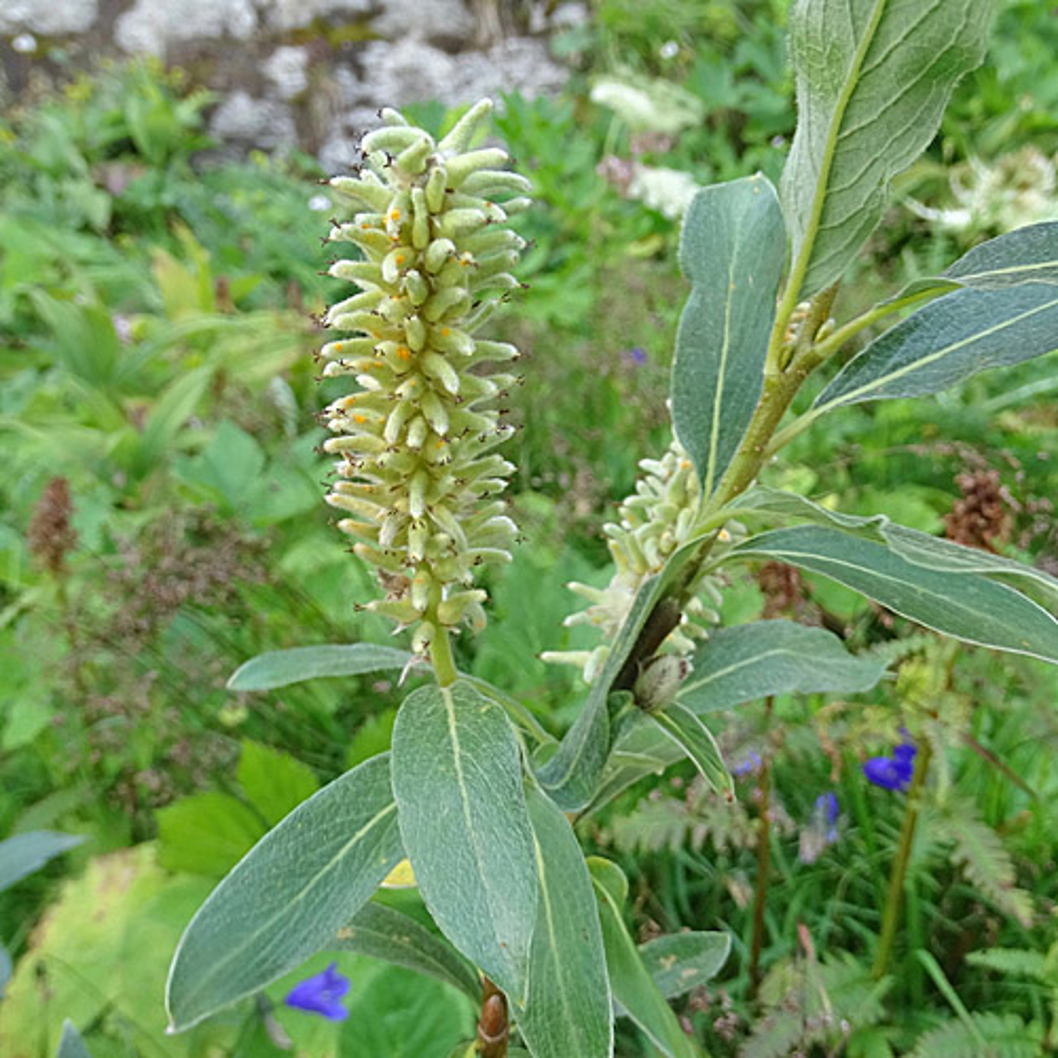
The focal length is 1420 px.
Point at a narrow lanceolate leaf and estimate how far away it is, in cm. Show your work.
Location: (724, 318)
Endpoints: (703, 496), (745, 178)
Span in the image = √((745 − 703)² + (496 − 178)²) = 321 px
True span ≈ 3.7 cm
Distance = focal length × true span ÷ span in the image = 1420 × 3.7 ÷ 321 = 16.4 cm
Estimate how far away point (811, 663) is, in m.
0.18
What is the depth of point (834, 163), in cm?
14.8
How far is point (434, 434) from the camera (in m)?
0.16
